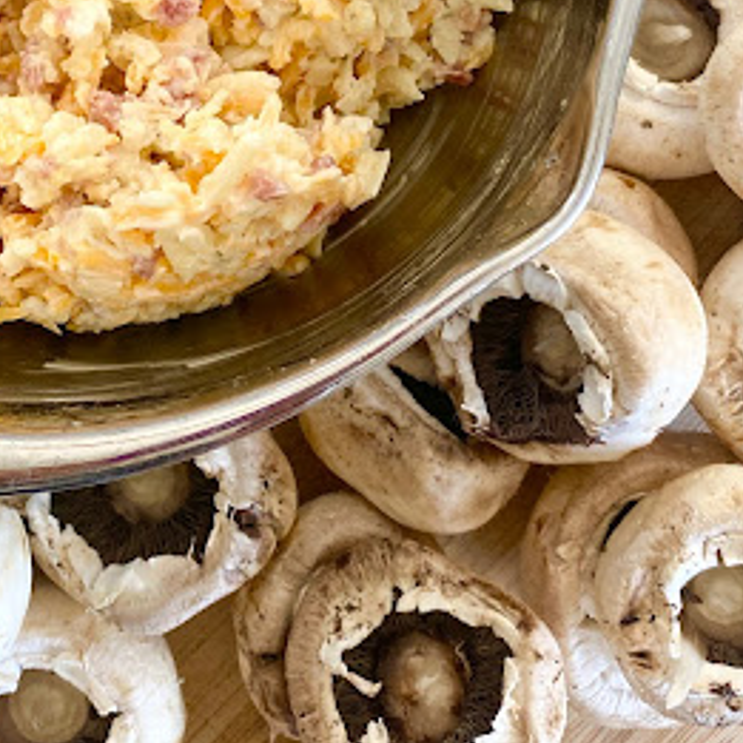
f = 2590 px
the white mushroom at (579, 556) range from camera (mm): 451
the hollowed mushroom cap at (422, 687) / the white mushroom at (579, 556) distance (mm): 36
